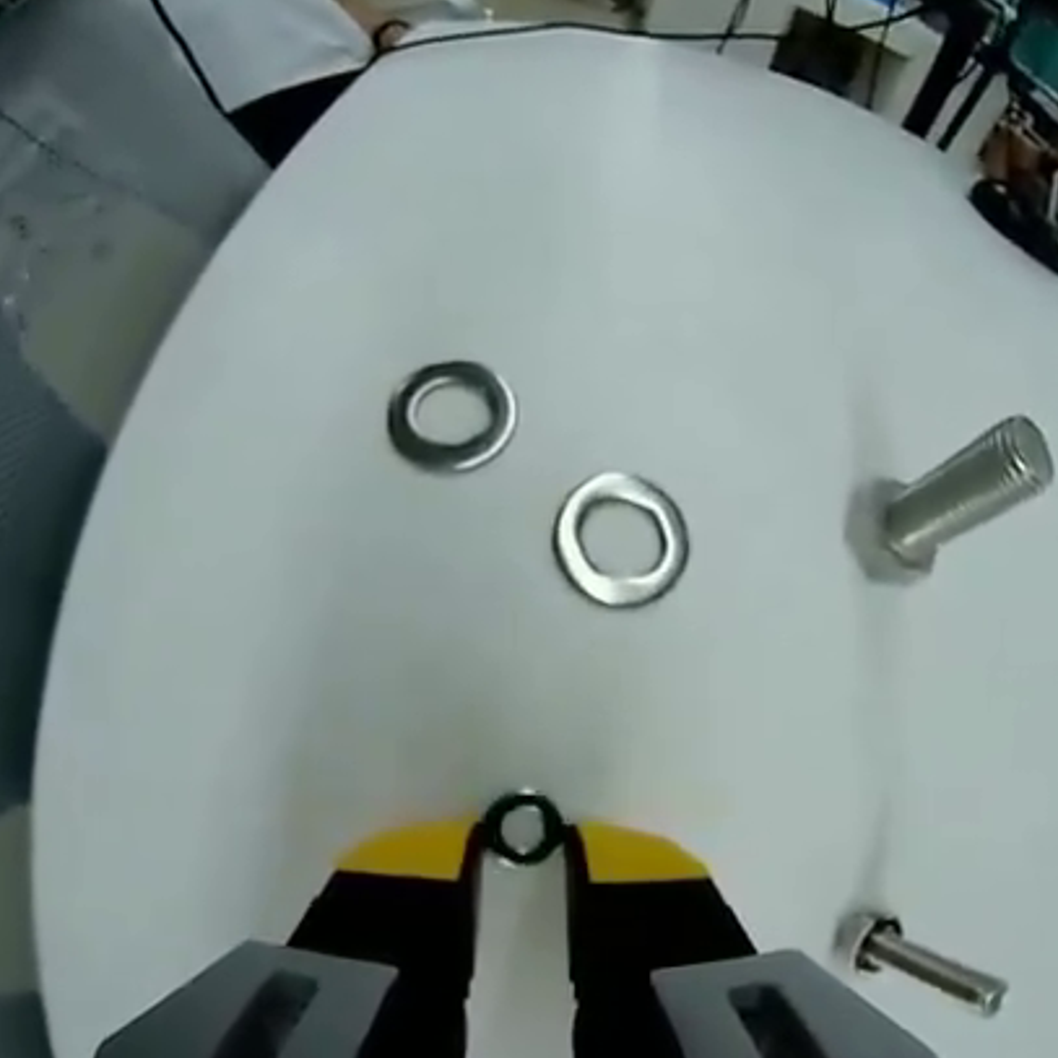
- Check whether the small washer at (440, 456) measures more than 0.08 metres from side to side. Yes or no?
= no
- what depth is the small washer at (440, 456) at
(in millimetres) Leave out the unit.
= 144
